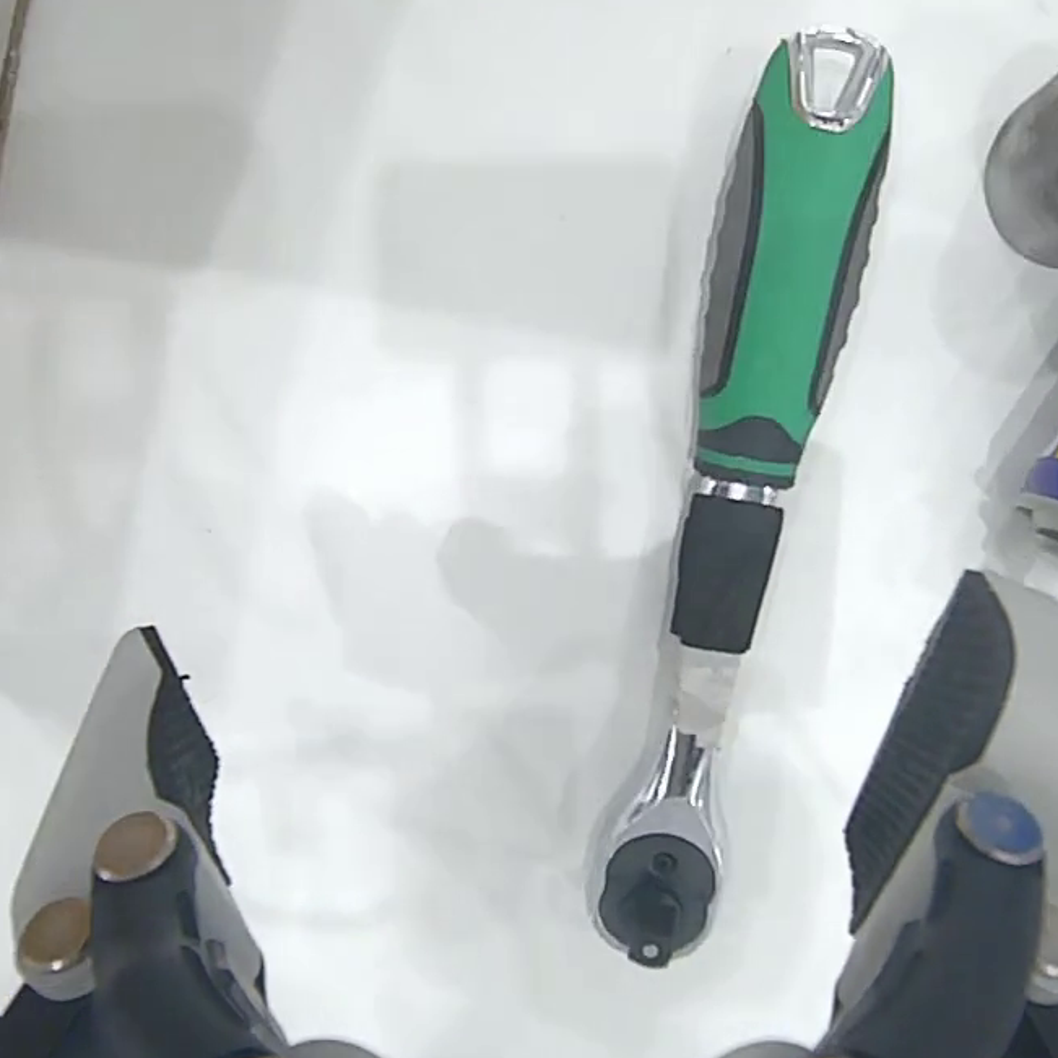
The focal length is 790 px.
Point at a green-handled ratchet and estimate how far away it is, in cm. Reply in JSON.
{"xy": [813, 150], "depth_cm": 13.0}
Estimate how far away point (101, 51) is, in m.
0.173
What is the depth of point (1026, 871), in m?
0.071
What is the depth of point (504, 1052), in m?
0.216
